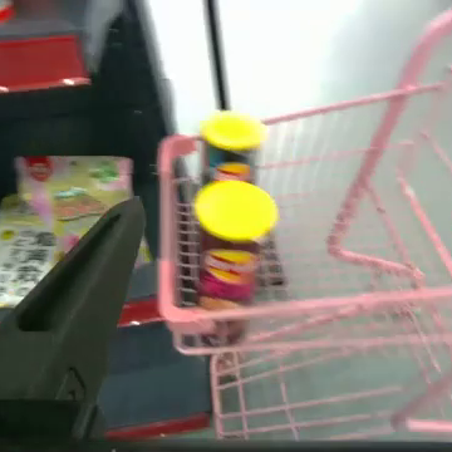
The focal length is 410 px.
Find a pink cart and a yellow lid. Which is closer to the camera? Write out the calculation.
Pink cart: pixel (349, 364), depth ≈ 104.7 cm
Yellow lid: pixel (235, 206), depth ≈ 35.8 cm
Compare the depths: 35.8 < 104.7
Closer: yellow lid
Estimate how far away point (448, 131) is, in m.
1.856
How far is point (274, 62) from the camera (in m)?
2.302
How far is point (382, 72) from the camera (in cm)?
224.4
